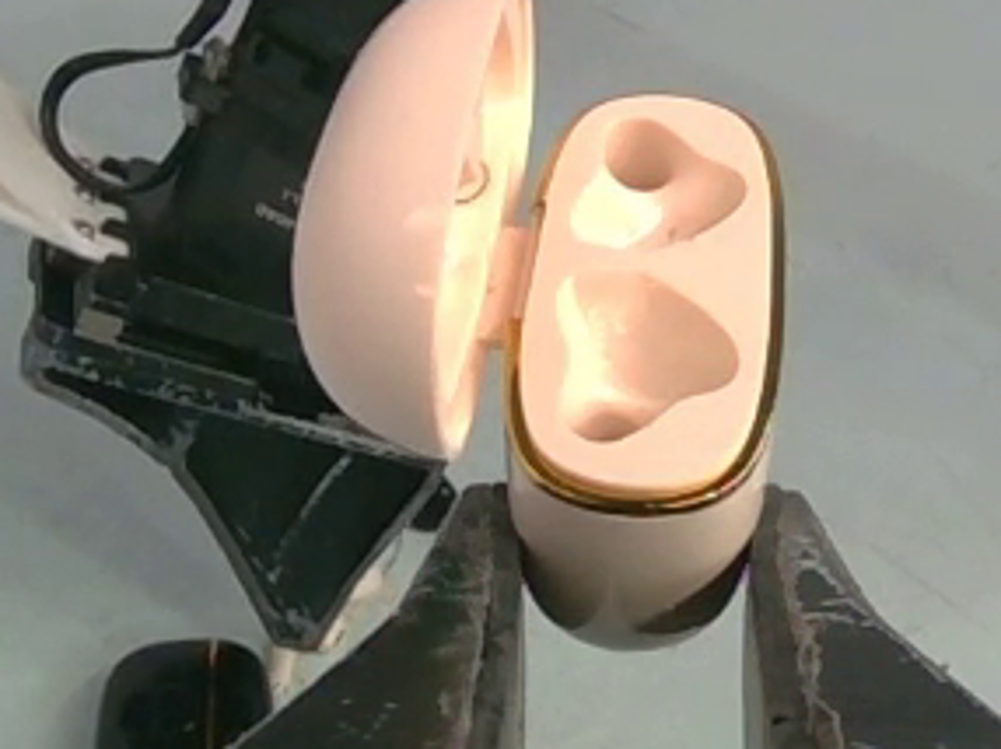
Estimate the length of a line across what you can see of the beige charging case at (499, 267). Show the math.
True size ≈ 4.3 cm
Opposite edges: (320, 146), (769, 450)
Size in the image = √((769 - 320)² + (450 - 146)²) = 542 px
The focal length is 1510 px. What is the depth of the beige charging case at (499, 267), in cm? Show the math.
Depth = focal length × true size / size in the image = 1510 × 4.3 / 542 = 12.0 cm
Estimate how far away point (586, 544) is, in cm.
12.2
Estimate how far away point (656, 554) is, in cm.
12.2
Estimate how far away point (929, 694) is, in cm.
9.3
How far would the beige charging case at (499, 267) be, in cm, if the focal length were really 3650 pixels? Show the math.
Depth = focal length × true size / size in the image = 3650 × 4.3 / 542 = 29.0 cm
